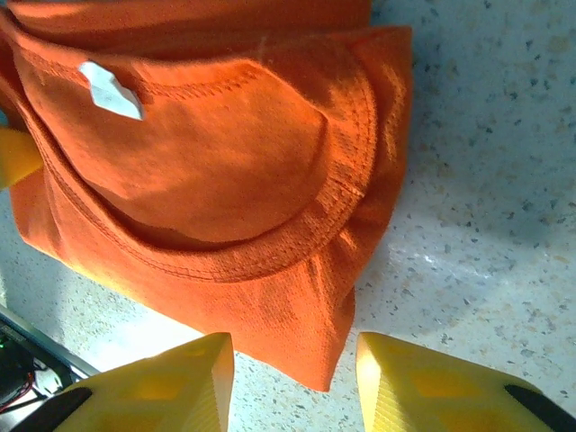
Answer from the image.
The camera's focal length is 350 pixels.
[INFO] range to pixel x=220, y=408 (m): 0.079
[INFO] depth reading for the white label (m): 0.118
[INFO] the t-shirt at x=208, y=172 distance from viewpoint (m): 0.121
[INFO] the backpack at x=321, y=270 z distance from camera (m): Backpack not found
